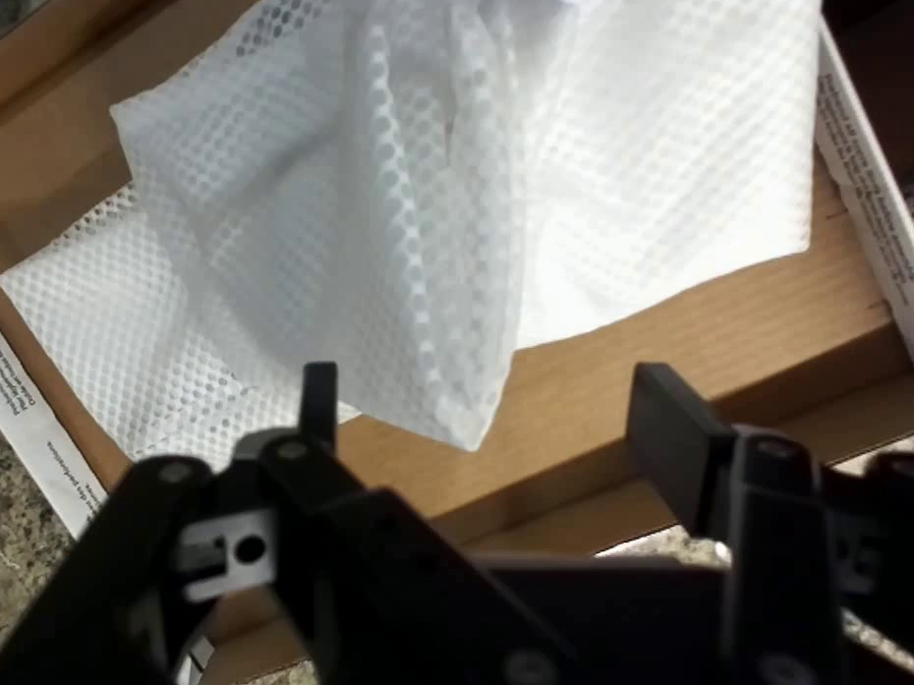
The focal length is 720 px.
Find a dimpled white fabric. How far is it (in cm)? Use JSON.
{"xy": [456, 162], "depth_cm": 19.7}
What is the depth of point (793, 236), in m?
0.27
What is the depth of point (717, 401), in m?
0.34
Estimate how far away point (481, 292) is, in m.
0.20
